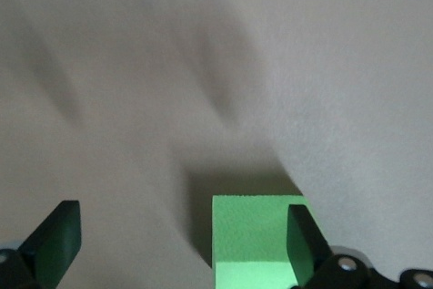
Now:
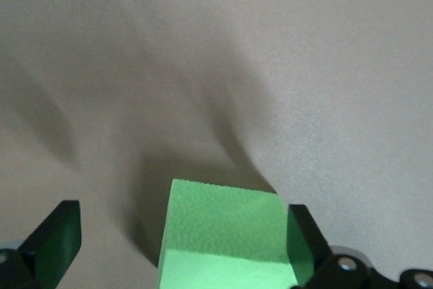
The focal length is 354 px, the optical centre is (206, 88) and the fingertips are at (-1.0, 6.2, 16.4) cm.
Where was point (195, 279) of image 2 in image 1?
[242, 282]
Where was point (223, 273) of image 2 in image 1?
[264, 274]
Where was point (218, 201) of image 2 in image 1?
[253, 211]
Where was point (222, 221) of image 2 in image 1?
[258, 230]
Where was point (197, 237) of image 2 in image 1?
[239, 248]
